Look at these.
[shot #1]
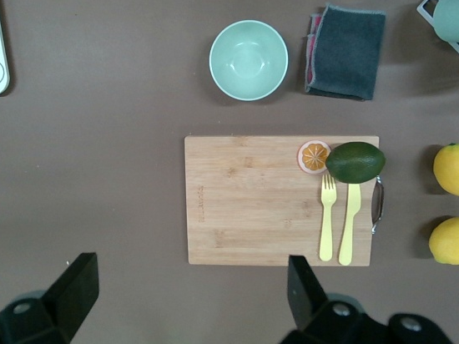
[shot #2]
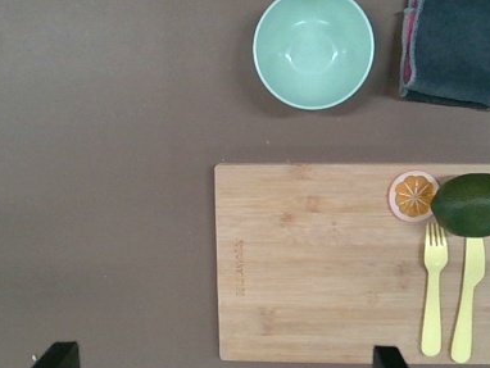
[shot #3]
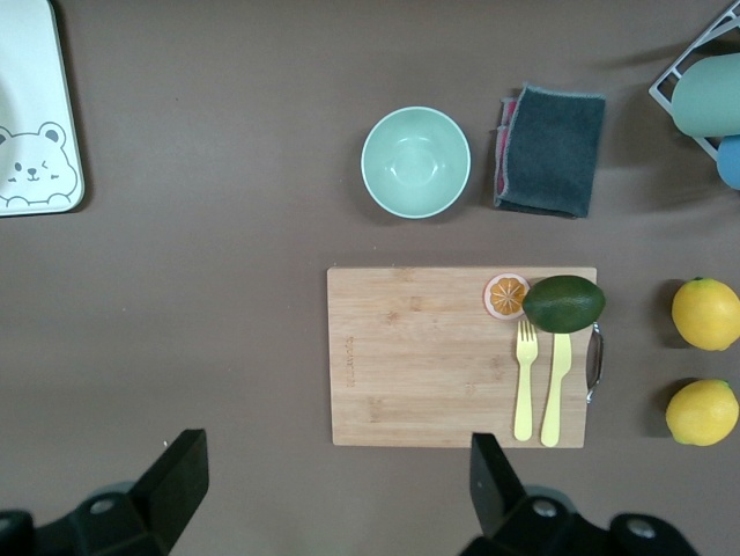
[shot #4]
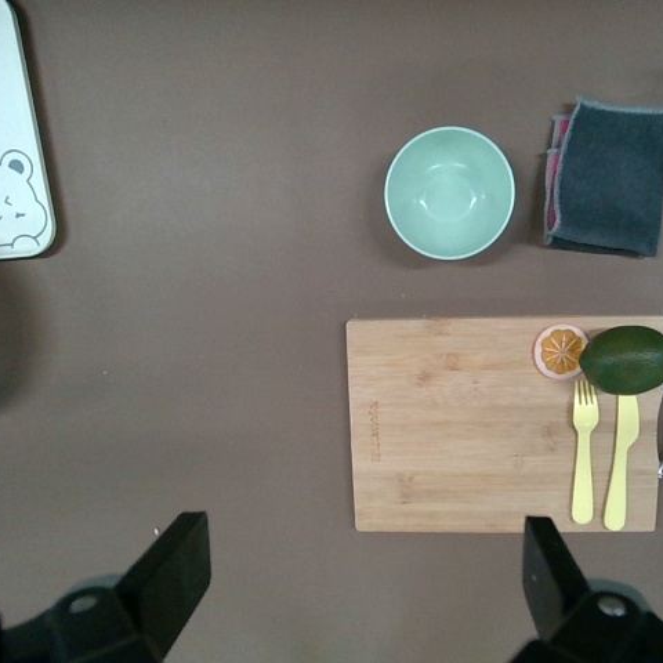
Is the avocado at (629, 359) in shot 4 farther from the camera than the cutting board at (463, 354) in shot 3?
Nope
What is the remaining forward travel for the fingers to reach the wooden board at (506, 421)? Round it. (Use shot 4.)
40 centimetres
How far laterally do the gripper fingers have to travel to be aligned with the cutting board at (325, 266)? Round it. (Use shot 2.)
Right: 9 centimetres
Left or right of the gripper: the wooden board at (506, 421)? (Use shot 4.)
Right
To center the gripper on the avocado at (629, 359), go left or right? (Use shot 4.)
Right
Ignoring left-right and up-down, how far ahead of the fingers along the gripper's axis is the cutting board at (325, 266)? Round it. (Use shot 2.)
40 centimetres
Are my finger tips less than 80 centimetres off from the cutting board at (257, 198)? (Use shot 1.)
Yep
